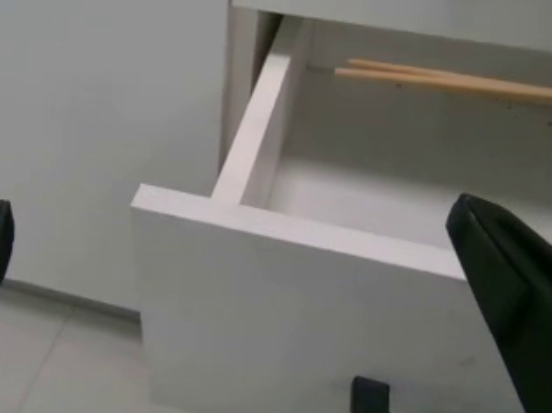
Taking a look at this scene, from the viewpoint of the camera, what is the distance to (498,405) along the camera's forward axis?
1.109ft

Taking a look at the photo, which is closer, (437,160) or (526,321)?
(526,321)

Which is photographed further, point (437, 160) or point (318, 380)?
point (437, 160)

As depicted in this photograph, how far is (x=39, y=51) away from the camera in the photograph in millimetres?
493

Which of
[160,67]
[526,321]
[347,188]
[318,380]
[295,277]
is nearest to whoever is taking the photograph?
[526,321]

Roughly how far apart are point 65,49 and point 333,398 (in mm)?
359

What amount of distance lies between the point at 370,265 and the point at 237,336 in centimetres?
10.3

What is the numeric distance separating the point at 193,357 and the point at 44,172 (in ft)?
1.065

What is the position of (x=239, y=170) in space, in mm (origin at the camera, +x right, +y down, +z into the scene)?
(-24, -22, 368)

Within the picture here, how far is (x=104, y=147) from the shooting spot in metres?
0.551

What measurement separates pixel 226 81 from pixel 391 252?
25.8 centimetres

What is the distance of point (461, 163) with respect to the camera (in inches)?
23.89

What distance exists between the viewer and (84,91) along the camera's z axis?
20.18 inches

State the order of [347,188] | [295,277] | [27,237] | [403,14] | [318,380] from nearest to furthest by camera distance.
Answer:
[295,277]
[318,380]
[403,14]
[347,188]
[27,237]

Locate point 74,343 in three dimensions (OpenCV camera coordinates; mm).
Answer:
(-288, 197, 779)

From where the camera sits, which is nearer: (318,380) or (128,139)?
(318,380)

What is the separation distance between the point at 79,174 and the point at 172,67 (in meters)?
0.173

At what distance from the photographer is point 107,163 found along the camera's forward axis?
0.563 metres

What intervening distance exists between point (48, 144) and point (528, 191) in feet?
1.542

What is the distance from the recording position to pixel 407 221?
0.543 meters

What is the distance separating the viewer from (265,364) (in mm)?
357

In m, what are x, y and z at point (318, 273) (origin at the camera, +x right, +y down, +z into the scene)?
(0.020, 0.034, 0.292)

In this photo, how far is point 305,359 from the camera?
1.130 ft
